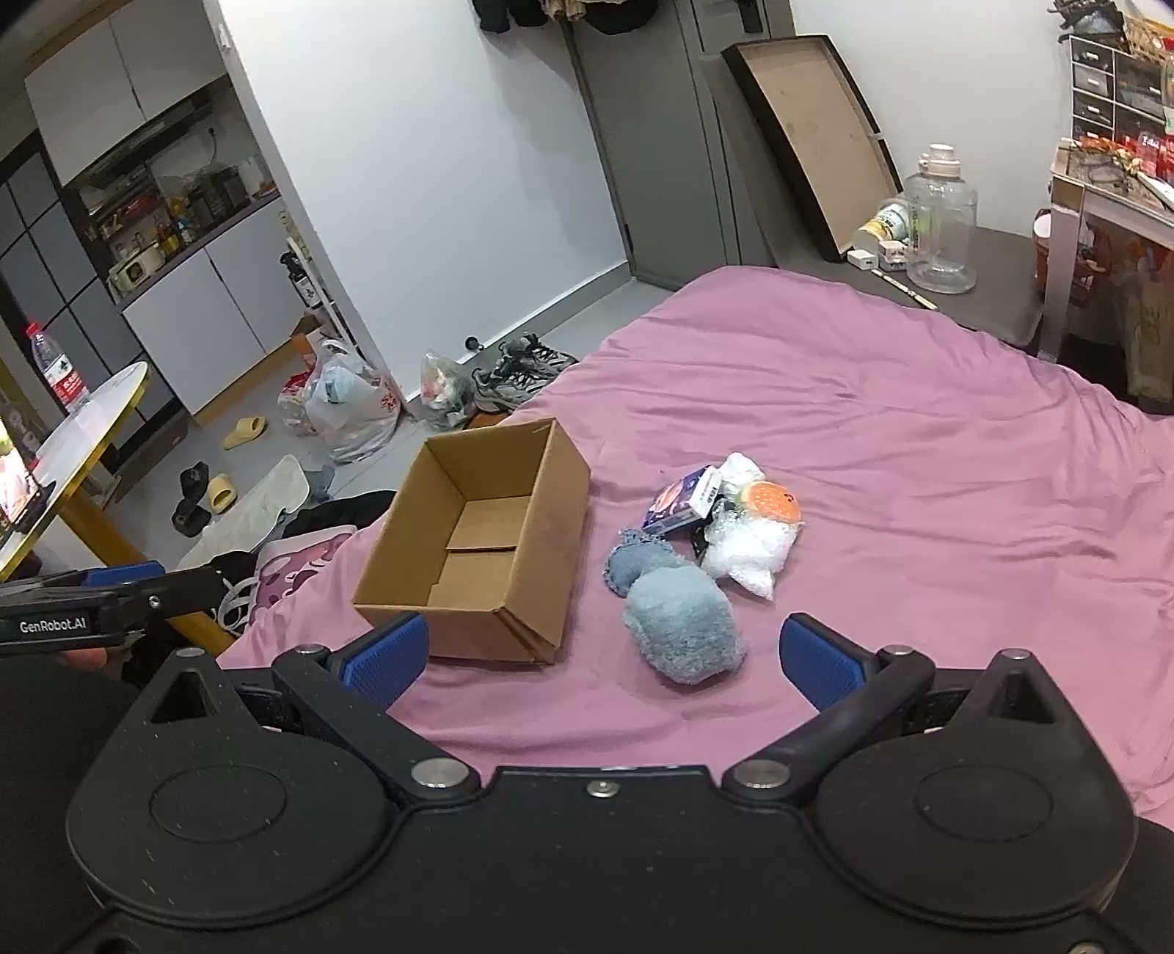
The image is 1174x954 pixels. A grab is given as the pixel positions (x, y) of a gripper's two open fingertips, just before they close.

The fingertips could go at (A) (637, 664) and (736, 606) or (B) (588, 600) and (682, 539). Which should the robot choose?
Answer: A

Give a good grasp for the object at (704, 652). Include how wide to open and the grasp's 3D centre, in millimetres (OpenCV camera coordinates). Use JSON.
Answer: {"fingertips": [[627, 658], [730, 591]], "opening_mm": 87, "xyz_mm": [55, 96, 374]}

